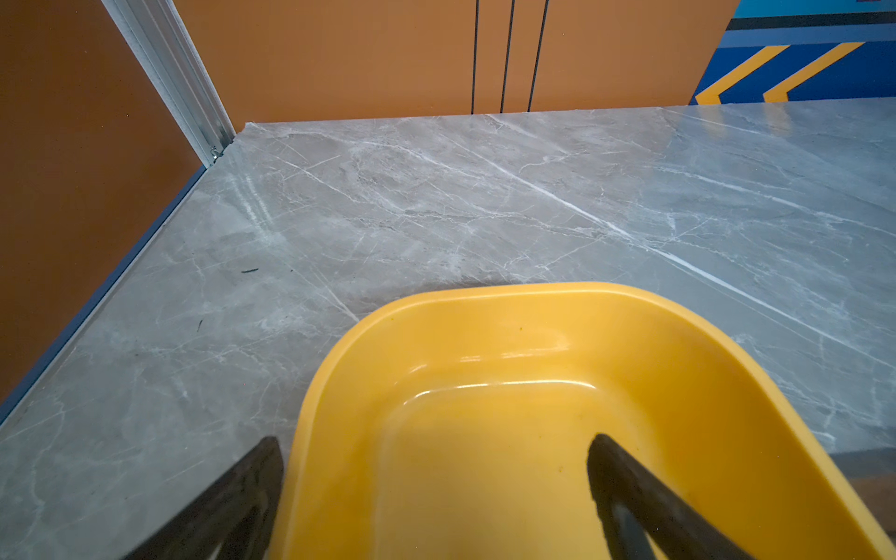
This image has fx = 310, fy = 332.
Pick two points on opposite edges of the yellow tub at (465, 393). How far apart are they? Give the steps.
True span ≈ 16.7 cm
Opposite edges: (298, 420), (801, 421)
Apparent span = √((801 − 298)² + (421 − 420)²) = 503 px
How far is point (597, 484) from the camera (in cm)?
9.2
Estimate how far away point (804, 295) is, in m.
0.207
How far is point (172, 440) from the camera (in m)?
0.168
